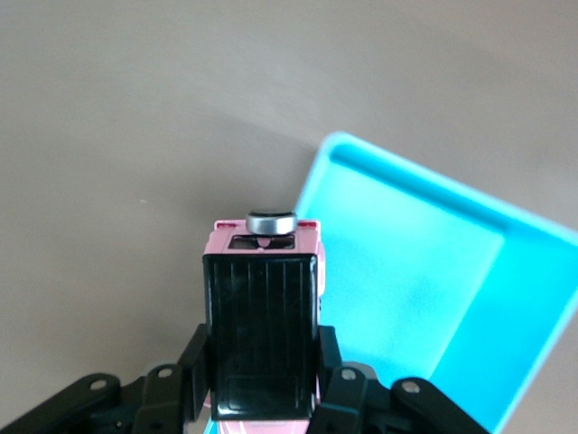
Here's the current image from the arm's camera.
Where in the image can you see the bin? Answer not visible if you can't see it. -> column 470, row 289
